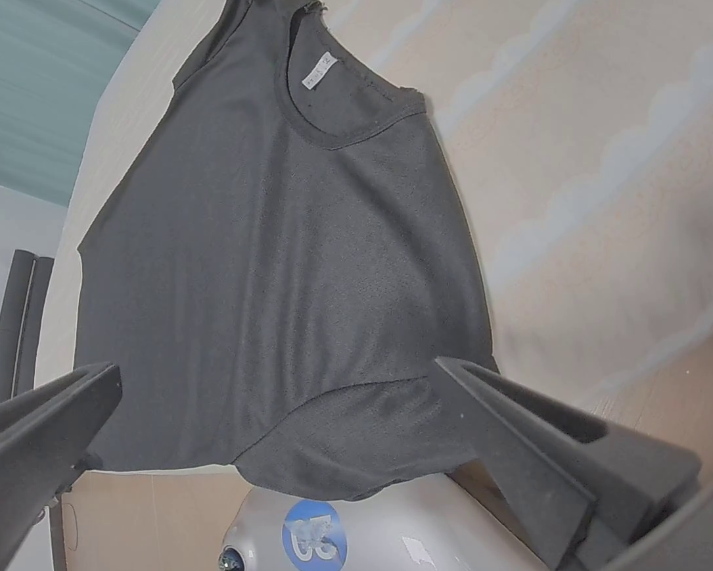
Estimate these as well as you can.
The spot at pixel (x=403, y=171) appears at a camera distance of 17.7 cm.
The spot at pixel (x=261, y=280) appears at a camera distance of 22.9 cm.
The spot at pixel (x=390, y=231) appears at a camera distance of 17.8 cm.
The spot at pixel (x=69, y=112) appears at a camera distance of 133.7 cm.
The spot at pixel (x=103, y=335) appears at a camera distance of 39.4 cm.
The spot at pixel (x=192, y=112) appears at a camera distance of 34.4 cm.
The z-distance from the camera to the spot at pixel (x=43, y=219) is 181.4 cm.
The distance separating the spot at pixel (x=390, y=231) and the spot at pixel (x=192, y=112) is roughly 32.4 cm.
